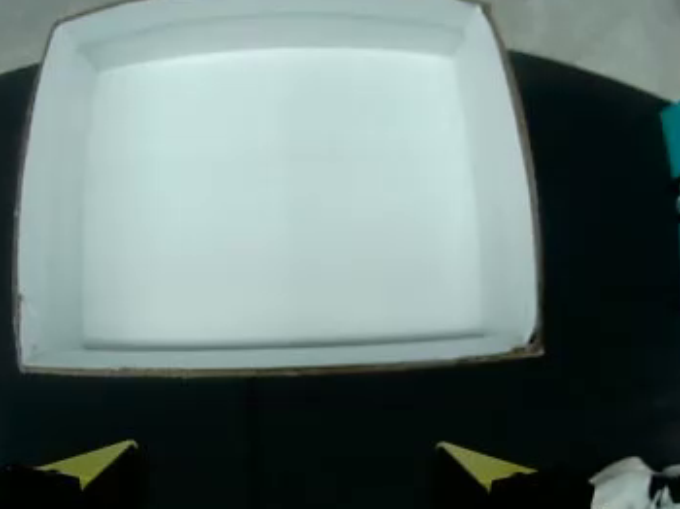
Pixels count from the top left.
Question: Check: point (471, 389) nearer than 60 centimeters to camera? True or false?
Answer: True.

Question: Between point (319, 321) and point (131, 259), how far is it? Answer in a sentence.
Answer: distance from point (131, 259) to point (319, 321) is roughly 17.6 centimeters

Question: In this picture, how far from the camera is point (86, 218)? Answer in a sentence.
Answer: The camera is separated from point (86, 218) by 32.9 centimeters.

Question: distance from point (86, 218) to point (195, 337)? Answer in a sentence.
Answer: The real-world distance between point (86, 218) and point (195, 337) is approximately 15.5 centimeters.

